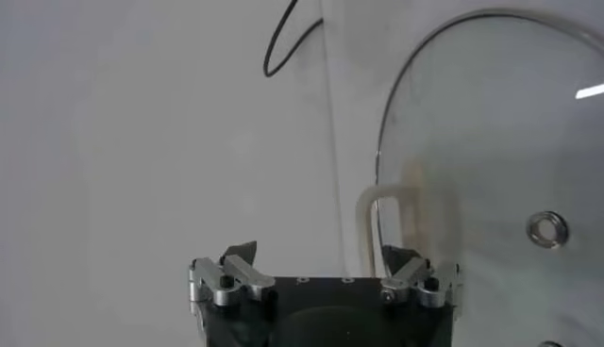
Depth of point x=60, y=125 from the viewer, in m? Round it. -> 0.51 m
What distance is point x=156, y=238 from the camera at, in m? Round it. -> 0.54 m
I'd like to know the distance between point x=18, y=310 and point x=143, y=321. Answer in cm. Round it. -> 21 cm
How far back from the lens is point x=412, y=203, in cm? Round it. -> 20 cm
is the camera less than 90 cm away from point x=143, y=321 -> yes
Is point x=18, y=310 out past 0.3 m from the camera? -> yes
